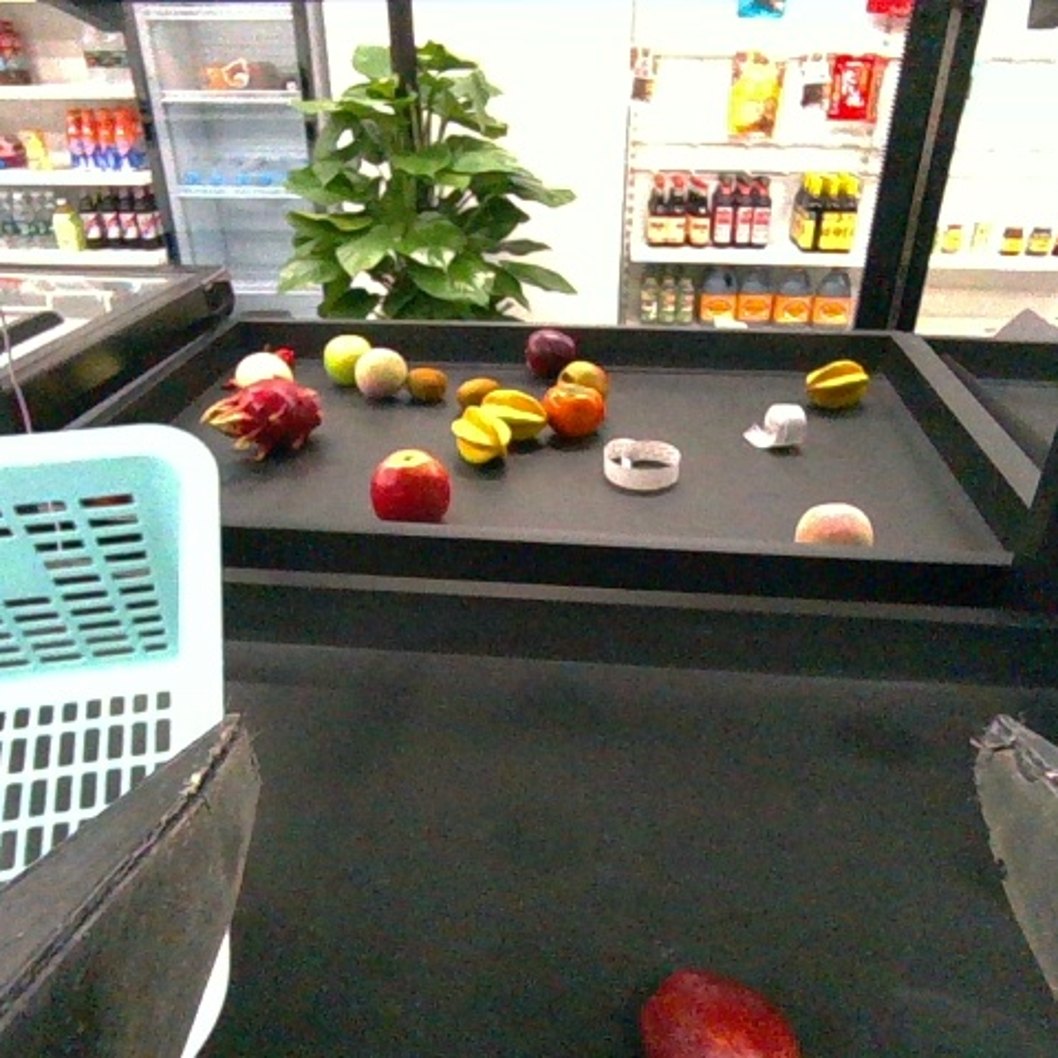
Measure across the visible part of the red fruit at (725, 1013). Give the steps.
True span ≈ 7.9 cm
Edges: (642, 1013), (781, 1013)
Apparent span = 781 - 642 = 139 px
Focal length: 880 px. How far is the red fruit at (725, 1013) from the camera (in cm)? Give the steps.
Depth = focal length * true span / apparent span = 880 * 7.9 / 139 = 50.0 cm
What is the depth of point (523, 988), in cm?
55.4
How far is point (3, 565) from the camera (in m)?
0.461
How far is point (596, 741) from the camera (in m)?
0.746
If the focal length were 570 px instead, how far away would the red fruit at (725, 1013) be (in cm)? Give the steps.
Depth = focal length * true span / apparent span = 570 * 7.9 / 139 = 32.4 cm
